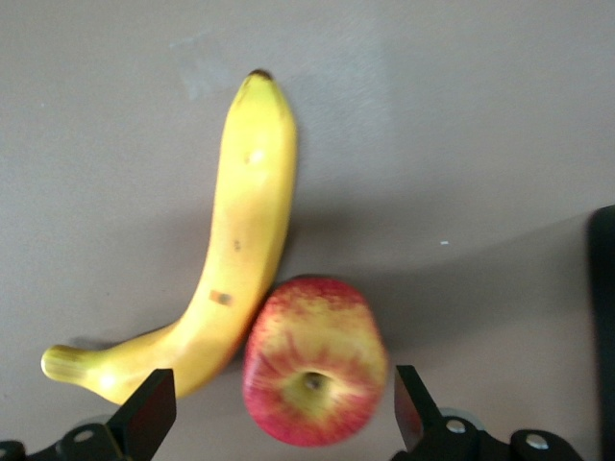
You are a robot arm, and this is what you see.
Question: Along the viewing direction, how far away is the banana at [231, 259]?
Answer: Roughly 6.8 in.

Question: Where does the apple at [314, 360] sit laterally compared with the fingertips?
Answer: 0.5 in to the right.

Question: Is the banana at [231, 259] found on the right side of the jaws from the camera's view? (Y/N)
Answer: N.

